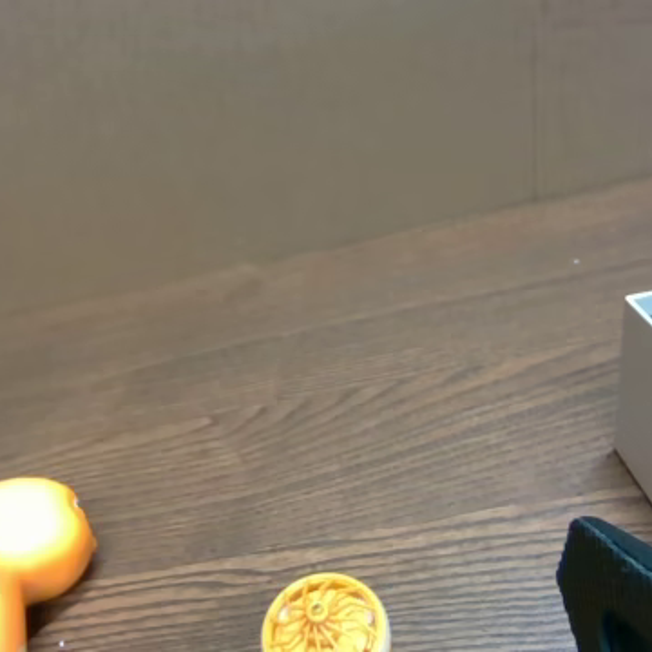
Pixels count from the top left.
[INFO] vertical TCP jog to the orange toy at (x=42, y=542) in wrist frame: down: 145 millimetres
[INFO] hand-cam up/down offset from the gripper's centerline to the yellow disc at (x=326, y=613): down: 137 millimetres
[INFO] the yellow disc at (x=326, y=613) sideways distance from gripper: right: 20 millimetres
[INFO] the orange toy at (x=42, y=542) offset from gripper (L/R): left: 113 millimetres
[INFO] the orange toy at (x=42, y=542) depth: 282 millimetres
